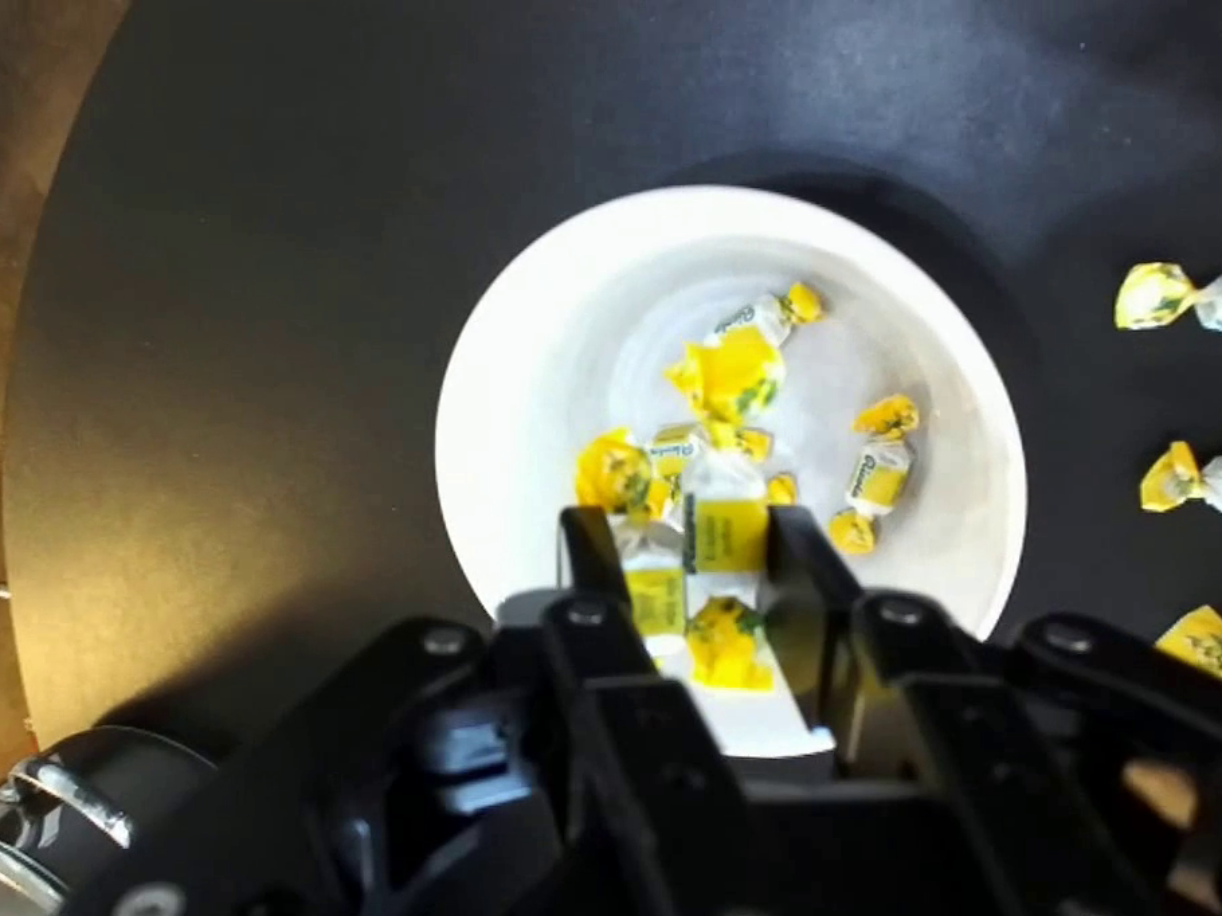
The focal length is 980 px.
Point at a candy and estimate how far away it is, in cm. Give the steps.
Location: (889, 418)
Edges: (856, 552), (894, 395)
Size in pixels = sqrt((894 - 856)^2 + (552 - 395)^2) = 162 px
Real size ≈ 5.1 cm
Distance = focal length * real size / size in pixels = 980 * 5.1 / 162 = 30.9 cm
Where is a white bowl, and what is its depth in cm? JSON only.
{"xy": [621, 286], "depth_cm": 29.8}
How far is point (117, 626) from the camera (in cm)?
53.5
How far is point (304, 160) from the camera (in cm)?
37.7
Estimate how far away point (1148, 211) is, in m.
0.262
